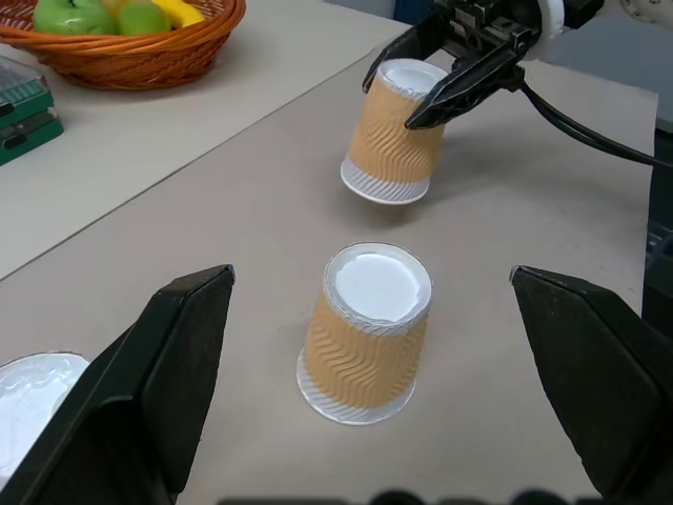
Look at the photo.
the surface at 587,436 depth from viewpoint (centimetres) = 7.3
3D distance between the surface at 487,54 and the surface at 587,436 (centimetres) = 24.9
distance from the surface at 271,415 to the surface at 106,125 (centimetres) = 33.5
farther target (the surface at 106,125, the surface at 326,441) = surface at 106,125
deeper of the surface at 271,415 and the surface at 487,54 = surface at 487,54
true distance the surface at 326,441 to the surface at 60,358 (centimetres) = 12.9
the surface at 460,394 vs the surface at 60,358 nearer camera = surface at 60,358
